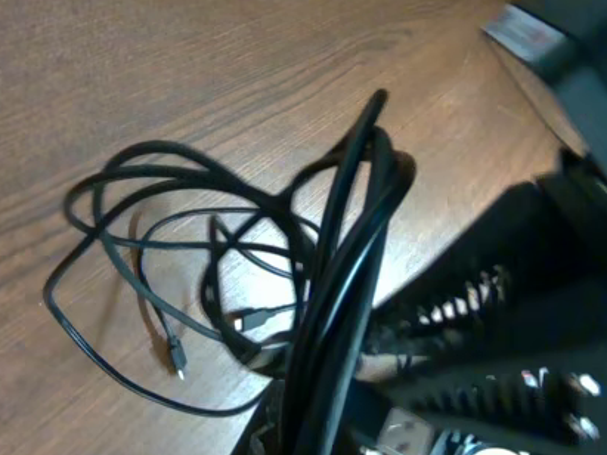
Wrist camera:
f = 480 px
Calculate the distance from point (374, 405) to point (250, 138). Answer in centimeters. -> 23.8 cm
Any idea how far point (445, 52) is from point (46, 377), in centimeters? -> 50.0 cm
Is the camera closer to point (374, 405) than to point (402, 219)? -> yes
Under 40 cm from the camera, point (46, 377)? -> yes
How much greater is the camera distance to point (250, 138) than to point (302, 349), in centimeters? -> 26.6 cm
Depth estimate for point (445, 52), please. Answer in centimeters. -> 54.3 cm
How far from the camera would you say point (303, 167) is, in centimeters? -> 37.9 cm
